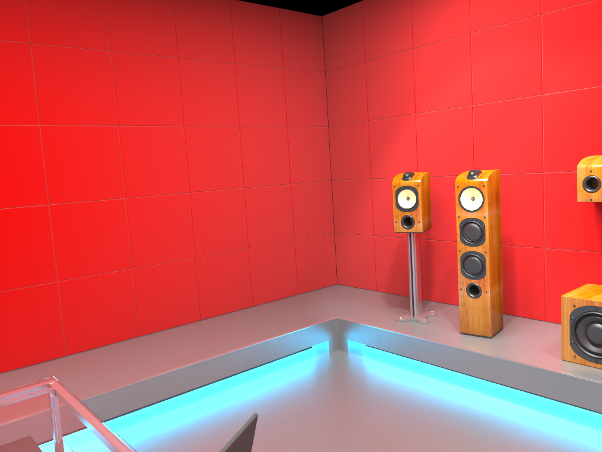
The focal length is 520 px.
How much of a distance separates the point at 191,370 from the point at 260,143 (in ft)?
6.64

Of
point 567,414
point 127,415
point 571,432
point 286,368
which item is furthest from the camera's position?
point 286,368

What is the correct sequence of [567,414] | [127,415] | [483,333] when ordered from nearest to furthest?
1. [567,414]
2. [127,415]
3. [483,333]

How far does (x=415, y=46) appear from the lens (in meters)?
4.04

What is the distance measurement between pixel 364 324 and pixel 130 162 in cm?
201

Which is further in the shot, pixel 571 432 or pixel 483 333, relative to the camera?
pixel 483 333

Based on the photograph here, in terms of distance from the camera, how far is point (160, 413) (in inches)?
121

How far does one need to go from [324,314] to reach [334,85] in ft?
6.90

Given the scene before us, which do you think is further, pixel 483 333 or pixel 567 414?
pixel 483 333

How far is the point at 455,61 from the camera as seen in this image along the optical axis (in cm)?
380

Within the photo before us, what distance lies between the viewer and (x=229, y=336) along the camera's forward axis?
3.62 meters

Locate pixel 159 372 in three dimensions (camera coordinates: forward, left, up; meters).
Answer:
(3.05, 0.83, -0.85)

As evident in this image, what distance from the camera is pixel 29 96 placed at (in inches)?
127

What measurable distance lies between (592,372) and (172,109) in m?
3.15

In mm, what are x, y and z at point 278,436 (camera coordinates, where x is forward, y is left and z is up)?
(2717, 115, -1095)

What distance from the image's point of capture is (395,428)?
8.92ft

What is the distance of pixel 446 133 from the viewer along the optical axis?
3.92m

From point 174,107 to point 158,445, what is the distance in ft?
7.64

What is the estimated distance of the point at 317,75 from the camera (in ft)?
15.6

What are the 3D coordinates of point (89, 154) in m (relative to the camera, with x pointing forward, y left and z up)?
(3.47, 1.41, 0.48)

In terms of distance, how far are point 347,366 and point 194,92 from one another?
2317mm

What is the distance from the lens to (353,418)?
2.86 metres

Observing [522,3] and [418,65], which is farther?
[418,65]
